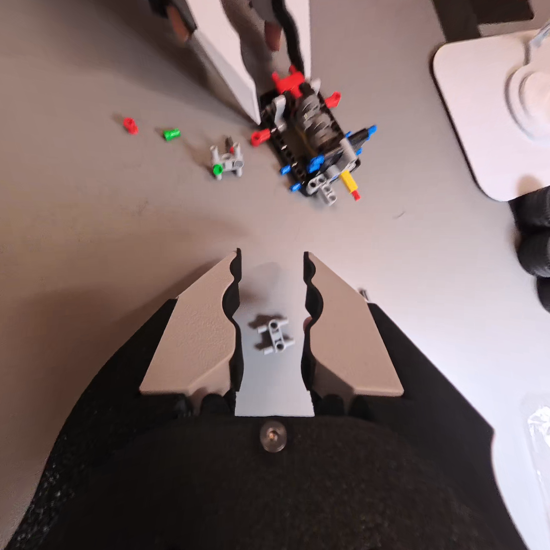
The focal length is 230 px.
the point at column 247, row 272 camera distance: 178 mm
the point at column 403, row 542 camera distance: 37 mm
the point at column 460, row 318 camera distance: 208 mm
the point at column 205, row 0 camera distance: 130 mm
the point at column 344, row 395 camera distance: 65 mm
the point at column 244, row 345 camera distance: 172 mm
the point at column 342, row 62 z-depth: 213 mm
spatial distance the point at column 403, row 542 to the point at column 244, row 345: 142 mm
